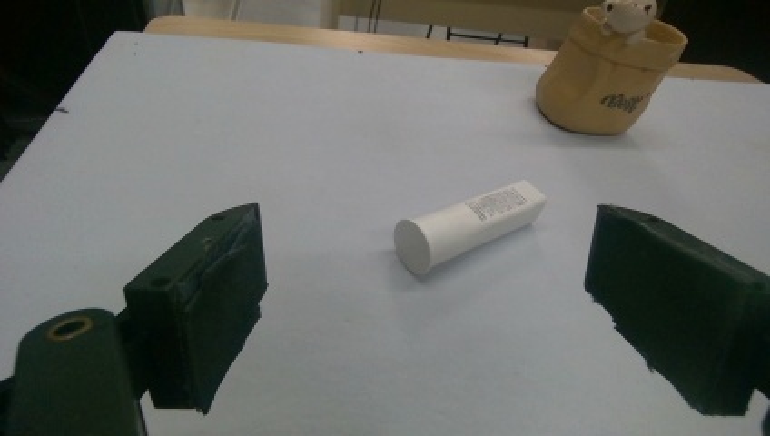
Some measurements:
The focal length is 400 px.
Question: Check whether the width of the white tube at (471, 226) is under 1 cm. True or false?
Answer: false

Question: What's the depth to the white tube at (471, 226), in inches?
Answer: 7.5 in or so.

